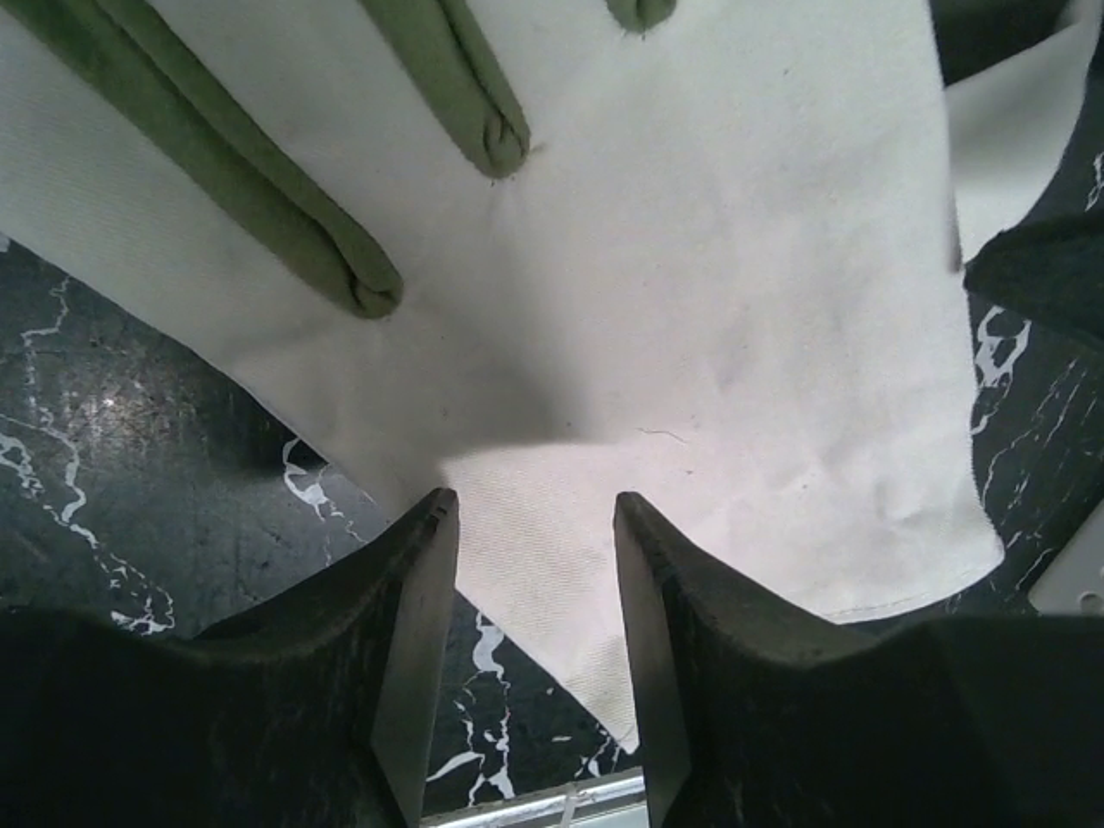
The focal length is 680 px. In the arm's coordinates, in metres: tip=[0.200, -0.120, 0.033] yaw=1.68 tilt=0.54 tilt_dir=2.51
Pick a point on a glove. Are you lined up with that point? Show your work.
Glove: pixel (690, 311)
Going straight down, the gripper lands at: (517, 478)
Offset right in the picture ≈ 0.037 m
Offset up in the picture ≈ 0.039 m
Picture right, in the arm's axes = (cos(yaw), sin(yaw)) = (cos(1.68), sin(1.68)) = (-0.109, 0.994)
Picture up, in the arm's axes = (-sin(yaw), cos(yaw)) = (-0.994, -0.109)
Move = offset right · picture right + offset up · picture up = 0.037 · (-0.109, 0.994) + 0.039 · (-0.994, -0.109) = (-0.043, 0.033) m
Goal = tip + move = (0.200, -0.120) + (-0.043, 0.033) = (0.157, -0.087) m
Length of the move = √((-0.043)² + 0.033²) = 0.054 m
Lined up (within 0.02 m)? 0.054 ≥ 0.02, so no
